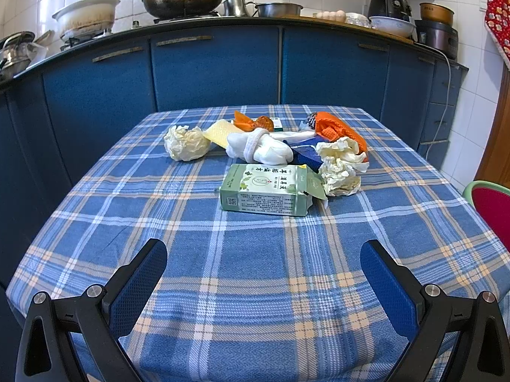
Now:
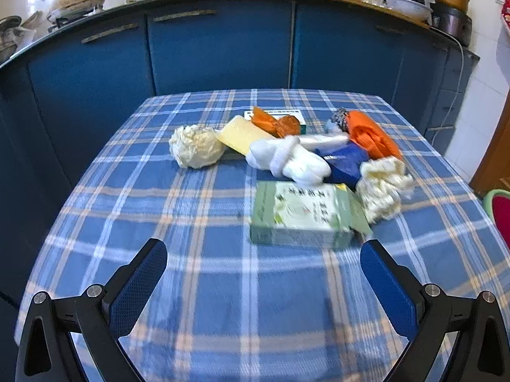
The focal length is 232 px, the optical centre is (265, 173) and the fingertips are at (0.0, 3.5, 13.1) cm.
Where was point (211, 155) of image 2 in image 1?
[197, 149]
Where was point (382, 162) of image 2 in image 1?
[336, 142]
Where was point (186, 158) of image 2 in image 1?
[177, 151]
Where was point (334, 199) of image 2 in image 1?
[294, 175]
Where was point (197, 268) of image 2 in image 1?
[175, 228]
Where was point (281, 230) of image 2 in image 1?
[245, 194]
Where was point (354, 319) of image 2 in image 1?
[308, 271]
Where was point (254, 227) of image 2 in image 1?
[222, 192]
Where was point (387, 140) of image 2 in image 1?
[350, 131]
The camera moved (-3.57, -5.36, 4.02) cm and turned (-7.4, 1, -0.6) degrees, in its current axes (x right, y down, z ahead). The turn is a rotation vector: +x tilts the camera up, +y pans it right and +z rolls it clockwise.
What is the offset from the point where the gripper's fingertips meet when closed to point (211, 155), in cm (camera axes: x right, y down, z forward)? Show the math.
In image 1: (197, 149)
Lens distortion: small
Corrected for the turn = (197, 149) rotated by (7.4, -1, 0.6) degrees = (191, 117)
Disparity in y = 117 - 155 = -38 px
Pixels from centre = 117 - 173 = -56 px
Depth = (focal length × move down - pixels from centre × move ahead) / disparity = (232 × (-5.36) - (-56) × 4.02) / (-38) = (-1243.52 - (-225.12)) / (-38) = -1018.4 / (-38) = 26.8 cm
Right of the camera ≈ -6.5 cm
Down from the camera ≈ -2.1 cm
Offset = (right, down, depth) - fingertips = (-6.5, -2.1, 26.8) - (0.0, 3.5, 13.1) = (-6.5, -5.6, 13.7) cm
Is that point where the fingertips would close? no
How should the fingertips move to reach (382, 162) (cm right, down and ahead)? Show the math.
In image 1: (336, 142)
Lens distortion: large, but it has little effect on this depth
Corrected for the turn = (336, 142) rotated by (7.4, -1, 0.6) degrees = (334, 112)
Disparity in y = 112 - 162 = -50 px
Pixels from centre = 112 - 173 = -61 px
Depth = (focal length × move down - pixels from centre × move ahead) / disparity = (232 × (-5.36) - (-61) × 4.02) / (-50) = (-1243.52 - (-245.22)) / (-50) = -998.3 / (-50) = 20.0 cm
Right of the camera ≈ 11.1 cm
Down from the camera ≈ -1.1 cm
Offset = (right, down, depth) - fingertips = (11.1, -1.1, 20.0) - (0.0, 3.5, 13.1) = (11.1, -4.6, 6.9) cm
Is that point where the fingertips would close? no
